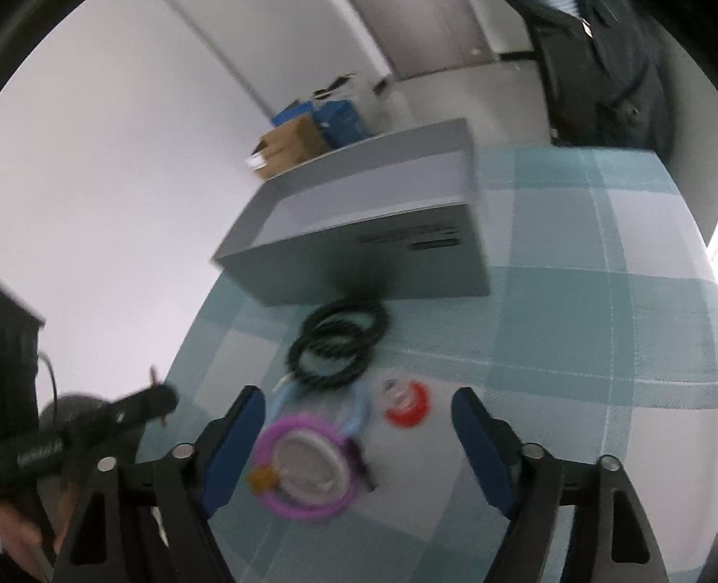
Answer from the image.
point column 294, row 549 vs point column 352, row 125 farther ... point column 352, row 125
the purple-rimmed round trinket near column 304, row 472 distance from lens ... 11 cm
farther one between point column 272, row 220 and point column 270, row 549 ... point column 272, row 220
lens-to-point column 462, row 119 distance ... 16 cm
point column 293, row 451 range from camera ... 12 cm
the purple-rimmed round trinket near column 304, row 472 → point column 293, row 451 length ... 1 cm
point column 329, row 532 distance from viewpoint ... 11 cm
